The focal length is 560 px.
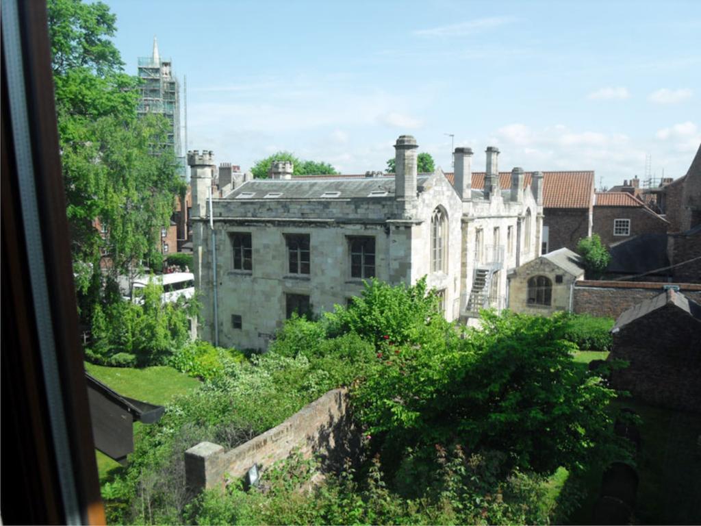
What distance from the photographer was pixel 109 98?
1961 cm

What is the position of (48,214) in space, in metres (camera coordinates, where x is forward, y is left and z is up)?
(2.18, 1.17, 0.19)

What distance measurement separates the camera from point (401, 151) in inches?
683

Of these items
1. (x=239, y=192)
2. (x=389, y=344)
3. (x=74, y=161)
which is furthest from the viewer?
(x=239, y=192)

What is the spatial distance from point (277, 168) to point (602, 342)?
17222mm

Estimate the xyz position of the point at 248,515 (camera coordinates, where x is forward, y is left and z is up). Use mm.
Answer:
(7078, 1274, -3161)

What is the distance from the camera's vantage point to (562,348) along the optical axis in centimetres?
887

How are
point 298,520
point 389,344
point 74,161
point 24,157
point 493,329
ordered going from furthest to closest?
1. point 74,161
2. point 389,344
3. point 493,329
4. point 298,520
5. point 24,157

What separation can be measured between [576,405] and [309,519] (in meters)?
4.30

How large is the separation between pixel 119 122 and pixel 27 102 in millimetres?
19197

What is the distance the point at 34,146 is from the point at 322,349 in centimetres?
1038

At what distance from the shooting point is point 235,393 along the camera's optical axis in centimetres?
1020

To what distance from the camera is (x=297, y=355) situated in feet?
41.5

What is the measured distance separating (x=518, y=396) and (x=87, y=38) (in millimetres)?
18973

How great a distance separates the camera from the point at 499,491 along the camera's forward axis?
25.8 feet

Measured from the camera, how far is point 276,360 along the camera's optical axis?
39.4 ft

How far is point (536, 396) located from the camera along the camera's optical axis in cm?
864

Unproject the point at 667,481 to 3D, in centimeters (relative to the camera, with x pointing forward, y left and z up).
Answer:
(1172, -658, -454)

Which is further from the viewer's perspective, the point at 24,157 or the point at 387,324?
the point at 387,324

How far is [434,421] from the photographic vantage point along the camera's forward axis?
939 centimetres

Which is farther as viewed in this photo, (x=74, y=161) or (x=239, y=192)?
(x=239, y=192)

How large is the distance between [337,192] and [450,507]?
14458 millimetres

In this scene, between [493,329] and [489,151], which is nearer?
[493,329]
